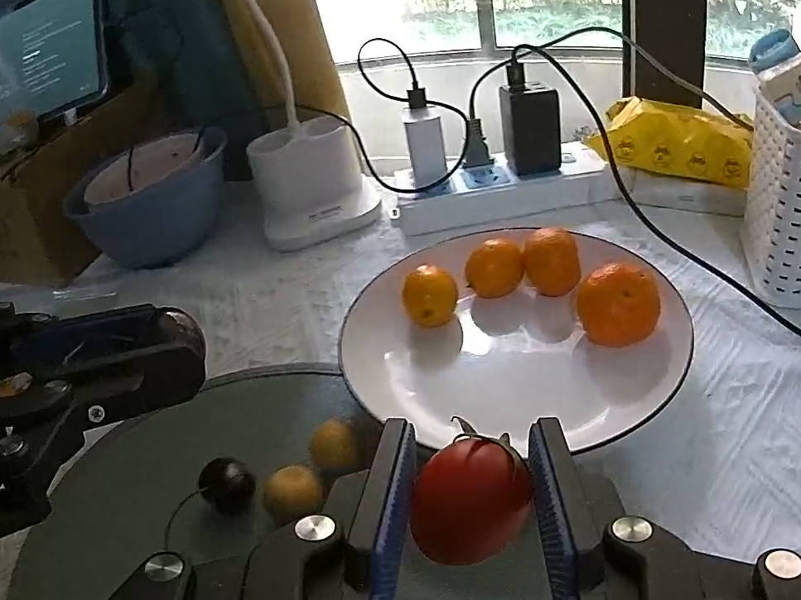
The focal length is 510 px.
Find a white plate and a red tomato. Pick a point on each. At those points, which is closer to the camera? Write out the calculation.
White plate: at (511, 360), depth ≈ 26.5 cm
Red tomato: at (470, 495), depth ≈ 10.7 cm
Depths: 10.7 < 26.5
Closer to the camera: red tomato
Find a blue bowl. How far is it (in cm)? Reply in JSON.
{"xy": [161, 222], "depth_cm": 35.4}
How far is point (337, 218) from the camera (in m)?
0.399
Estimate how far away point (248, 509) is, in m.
0.210
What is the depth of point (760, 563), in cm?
6.4
